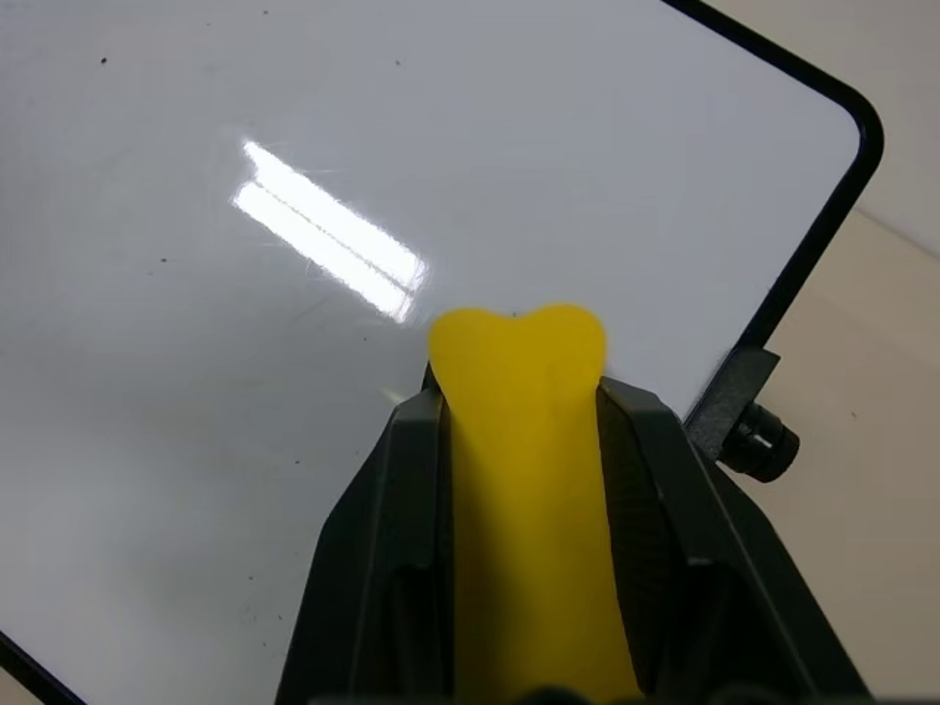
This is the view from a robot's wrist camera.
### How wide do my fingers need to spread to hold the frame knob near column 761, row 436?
To grasp the frame knob near column 761, row 436, the gripper must open about 1.3 centimeters.

